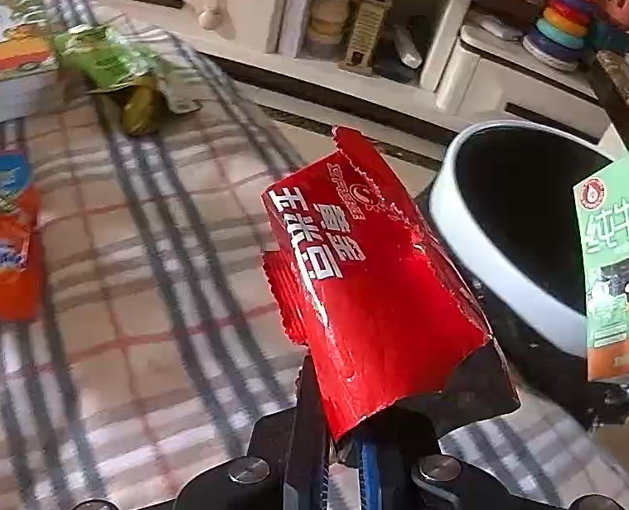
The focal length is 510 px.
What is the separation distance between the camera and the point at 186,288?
0.223 metres

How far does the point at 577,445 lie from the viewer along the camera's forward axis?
19.9cm

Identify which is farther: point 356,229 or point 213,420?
point 213,420

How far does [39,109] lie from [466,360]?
0.287 metres

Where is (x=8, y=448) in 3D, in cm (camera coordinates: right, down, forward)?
(-11.2, 7.2, 15.6)

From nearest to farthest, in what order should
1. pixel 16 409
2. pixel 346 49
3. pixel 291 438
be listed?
pixel 291 438 → pixel 16 409 → pixel 346 49

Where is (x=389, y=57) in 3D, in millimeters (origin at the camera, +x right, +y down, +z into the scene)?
(174, -460, 1140)

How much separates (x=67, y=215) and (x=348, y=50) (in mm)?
998

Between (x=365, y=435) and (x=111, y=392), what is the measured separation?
5.04 inches

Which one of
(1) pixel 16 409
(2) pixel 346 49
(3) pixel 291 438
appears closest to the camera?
(3) pixel 291 438

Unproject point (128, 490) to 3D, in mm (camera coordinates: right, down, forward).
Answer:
(-66, 83, 160)

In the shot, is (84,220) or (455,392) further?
(84,220)

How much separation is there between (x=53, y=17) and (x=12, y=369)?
31.3 cm

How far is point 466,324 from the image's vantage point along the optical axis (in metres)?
0.099

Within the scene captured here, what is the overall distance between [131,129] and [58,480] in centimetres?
19.2

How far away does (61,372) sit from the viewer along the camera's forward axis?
0.183 meters

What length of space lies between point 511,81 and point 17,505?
106.0cm

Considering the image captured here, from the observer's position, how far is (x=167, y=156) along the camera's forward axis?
27.5 cm

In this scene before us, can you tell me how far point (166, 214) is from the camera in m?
0.248

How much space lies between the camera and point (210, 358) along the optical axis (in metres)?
0.204

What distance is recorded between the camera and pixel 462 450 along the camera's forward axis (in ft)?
0.640

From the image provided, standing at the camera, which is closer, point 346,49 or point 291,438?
point 291,438

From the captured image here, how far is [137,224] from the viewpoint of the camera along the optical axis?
0.788ft
